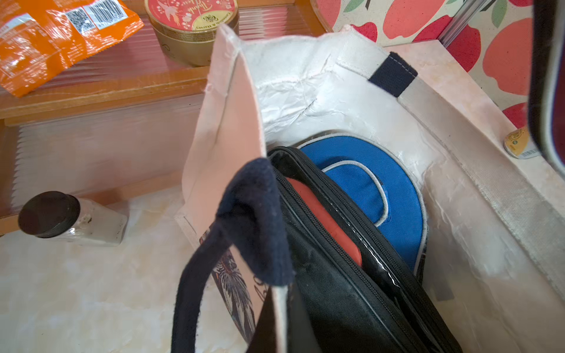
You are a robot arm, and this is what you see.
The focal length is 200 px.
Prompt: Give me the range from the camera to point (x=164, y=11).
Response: 8.0in

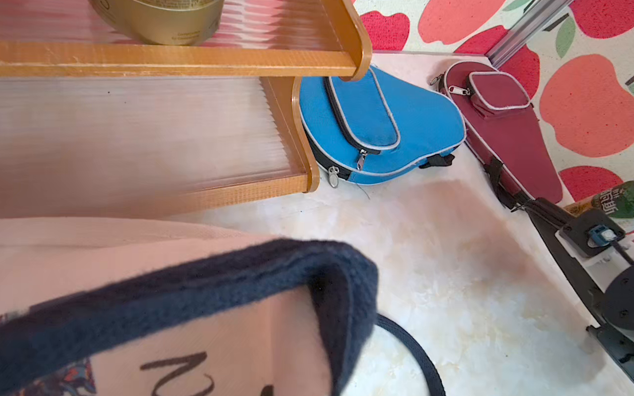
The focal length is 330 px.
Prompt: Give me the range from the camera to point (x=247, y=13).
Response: 11.1in

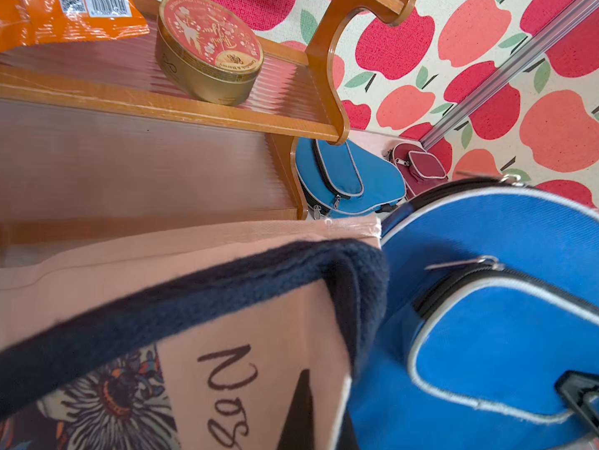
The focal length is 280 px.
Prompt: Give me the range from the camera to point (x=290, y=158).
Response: 18.0in

